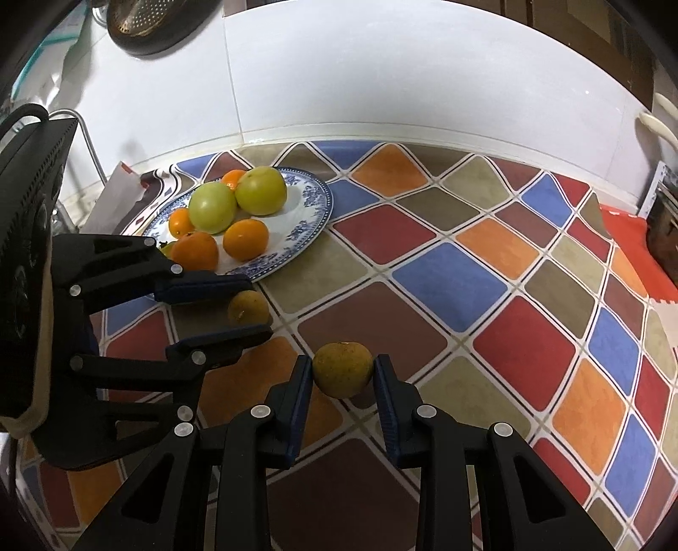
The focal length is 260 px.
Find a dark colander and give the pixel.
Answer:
(143, 21)

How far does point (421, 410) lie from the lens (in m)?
0.076

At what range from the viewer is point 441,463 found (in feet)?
0.176

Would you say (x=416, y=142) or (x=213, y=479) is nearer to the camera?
(x=213, y=479)

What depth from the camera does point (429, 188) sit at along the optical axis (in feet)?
0.889

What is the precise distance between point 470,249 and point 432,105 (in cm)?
19.5

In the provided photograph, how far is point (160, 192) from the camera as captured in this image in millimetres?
329

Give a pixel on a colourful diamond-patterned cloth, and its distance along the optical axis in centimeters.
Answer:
(466,271), 18.4 centimeters

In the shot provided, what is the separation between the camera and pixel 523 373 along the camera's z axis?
0.417 ft

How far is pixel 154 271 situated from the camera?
4.40 inches

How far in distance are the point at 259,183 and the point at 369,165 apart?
0.137 metres

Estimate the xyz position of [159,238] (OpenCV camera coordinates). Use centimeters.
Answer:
(-19.8, -5.7, 22.8)

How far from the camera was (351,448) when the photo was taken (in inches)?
4.37

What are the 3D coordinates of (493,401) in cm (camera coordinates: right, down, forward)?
(8.4, 6.2, 11.9)

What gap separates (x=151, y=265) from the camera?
4.42 inches

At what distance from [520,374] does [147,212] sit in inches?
18.20

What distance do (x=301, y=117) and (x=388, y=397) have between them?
0.329 m

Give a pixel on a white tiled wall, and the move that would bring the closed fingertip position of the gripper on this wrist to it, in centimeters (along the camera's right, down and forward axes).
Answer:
[381,76], offset (4.4, -28.7, 9.6)

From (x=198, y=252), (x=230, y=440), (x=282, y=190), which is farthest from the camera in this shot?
(x=282, y=190)

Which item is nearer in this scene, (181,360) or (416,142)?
(181,360)
